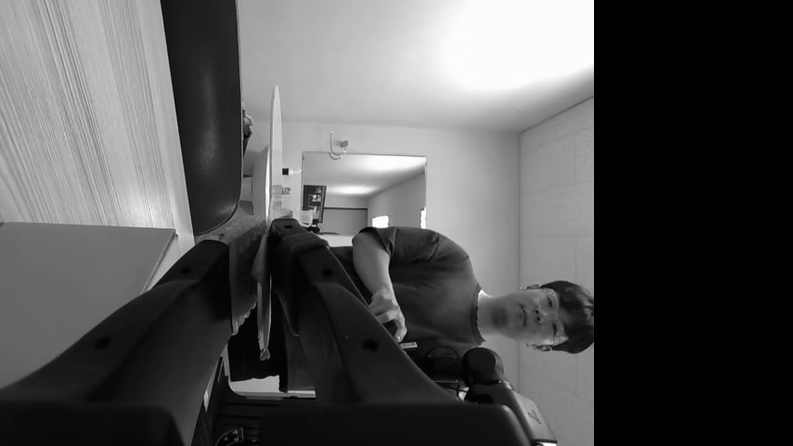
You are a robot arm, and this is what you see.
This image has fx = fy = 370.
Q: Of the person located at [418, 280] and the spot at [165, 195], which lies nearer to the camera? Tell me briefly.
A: The spot at [165, 195] is the nearer one.
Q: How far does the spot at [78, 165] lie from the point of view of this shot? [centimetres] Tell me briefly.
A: 28.0 centimetres.
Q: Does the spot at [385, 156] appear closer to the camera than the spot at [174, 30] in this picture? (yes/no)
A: No.
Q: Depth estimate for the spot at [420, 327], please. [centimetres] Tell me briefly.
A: 98.9 centimetres or so.
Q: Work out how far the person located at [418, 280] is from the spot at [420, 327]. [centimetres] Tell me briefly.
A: Around 12.8 centimetres, point to point.
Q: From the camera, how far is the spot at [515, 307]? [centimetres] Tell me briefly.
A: 97.2 centimetres.
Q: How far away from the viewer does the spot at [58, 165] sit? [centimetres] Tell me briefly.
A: 25.8 centimetres from the camera.
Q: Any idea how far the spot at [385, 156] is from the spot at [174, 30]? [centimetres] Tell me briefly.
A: They're about 216.3 centimetres apart.
